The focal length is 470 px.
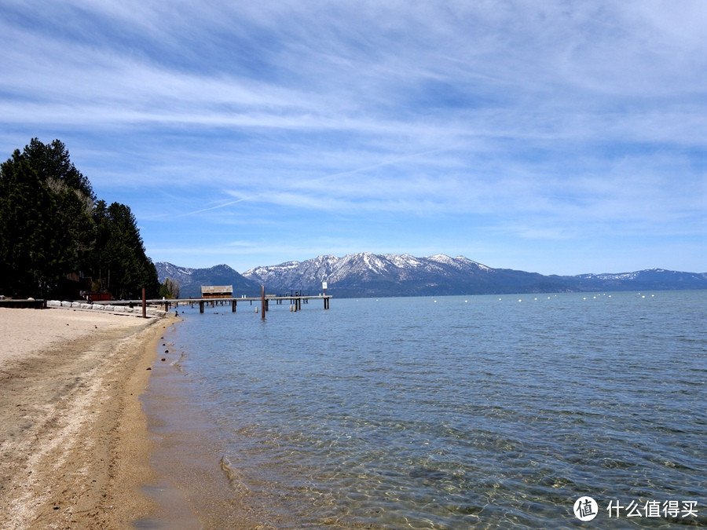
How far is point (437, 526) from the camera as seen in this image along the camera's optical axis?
762cm

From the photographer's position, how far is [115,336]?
37.5 meters

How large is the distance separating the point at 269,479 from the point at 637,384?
52.6 ft

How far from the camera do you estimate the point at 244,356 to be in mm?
29828

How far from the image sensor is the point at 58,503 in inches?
289

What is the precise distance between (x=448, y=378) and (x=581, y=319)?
53.5 m

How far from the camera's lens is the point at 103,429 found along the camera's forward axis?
38.8 ft

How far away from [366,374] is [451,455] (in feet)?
36.3

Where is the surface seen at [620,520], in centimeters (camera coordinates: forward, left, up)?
(792, -446, -428)

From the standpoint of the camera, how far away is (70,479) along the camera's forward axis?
8.38m

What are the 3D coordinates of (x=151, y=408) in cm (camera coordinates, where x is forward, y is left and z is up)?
(1492, 637, -452)

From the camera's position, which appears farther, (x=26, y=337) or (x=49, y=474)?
(x=26, y=337)

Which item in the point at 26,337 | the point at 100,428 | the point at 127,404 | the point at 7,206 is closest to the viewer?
the point at 100,428

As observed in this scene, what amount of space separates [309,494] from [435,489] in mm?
2387

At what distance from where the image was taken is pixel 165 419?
1370 centimetres

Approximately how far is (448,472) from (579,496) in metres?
2.47

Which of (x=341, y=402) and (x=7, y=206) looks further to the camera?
(x=7, y=206)

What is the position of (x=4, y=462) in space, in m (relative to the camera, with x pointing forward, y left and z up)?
(8.79, 6.47, -3.67)

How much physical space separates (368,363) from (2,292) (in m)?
55.4

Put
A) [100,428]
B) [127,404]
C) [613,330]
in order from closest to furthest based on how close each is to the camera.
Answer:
[100,428]
[127,404]
[613,330]

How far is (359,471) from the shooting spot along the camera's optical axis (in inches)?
392

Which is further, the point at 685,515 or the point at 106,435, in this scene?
the point at 106,435

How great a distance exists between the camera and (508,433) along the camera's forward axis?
1237 cm
